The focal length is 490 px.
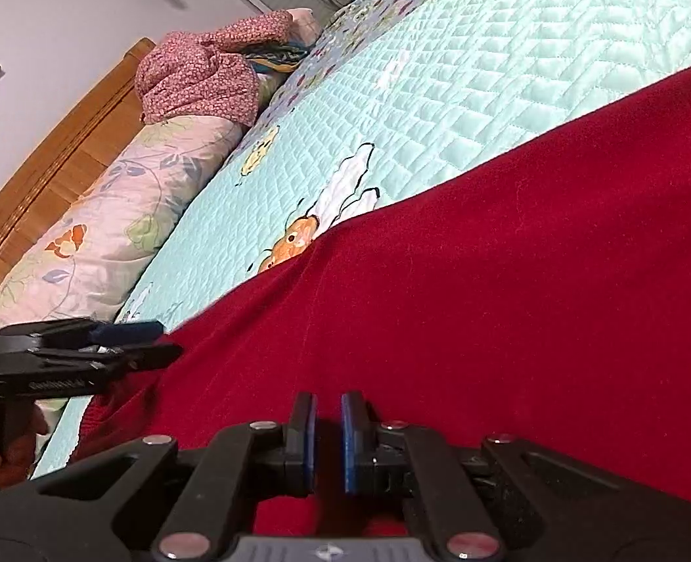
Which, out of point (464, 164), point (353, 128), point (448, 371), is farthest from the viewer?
point (353, 128)

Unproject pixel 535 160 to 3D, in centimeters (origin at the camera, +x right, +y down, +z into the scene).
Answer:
(5.9, -3.8, 14.1)

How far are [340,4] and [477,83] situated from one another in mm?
2197

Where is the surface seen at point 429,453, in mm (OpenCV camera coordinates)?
(15, 31, 83)

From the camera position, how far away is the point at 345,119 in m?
0.38

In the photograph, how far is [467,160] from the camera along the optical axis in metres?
0.18

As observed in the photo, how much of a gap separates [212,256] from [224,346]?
21.1 cm

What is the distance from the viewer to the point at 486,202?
0.15 metres

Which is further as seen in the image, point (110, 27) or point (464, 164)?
point (110, 27)

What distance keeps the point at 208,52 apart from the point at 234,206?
839mm

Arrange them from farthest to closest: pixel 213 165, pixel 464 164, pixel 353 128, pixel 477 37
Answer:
pixel 213 165 → pixel 353 128 → pixel 477 37 → pixel 464 164

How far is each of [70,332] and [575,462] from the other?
13.52 inches

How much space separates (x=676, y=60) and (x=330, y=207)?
0.20m

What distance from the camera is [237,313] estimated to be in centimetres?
26.6

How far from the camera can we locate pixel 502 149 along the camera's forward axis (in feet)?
0.55

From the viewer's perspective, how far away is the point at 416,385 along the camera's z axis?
12.2 cm

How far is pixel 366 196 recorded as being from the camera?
0.24 meters

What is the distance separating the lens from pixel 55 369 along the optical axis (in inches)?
9.95

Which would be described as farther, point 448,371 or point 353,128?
point 353,128

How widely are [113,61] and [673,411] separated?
6.923ft

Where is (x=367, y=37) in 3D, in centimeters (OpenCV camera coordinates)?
(3.2, -34.1, 62.5)

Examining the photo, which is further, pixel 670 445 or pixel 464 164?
pixel 464 164

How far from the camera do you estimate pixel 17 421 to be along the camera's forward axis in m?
0.26
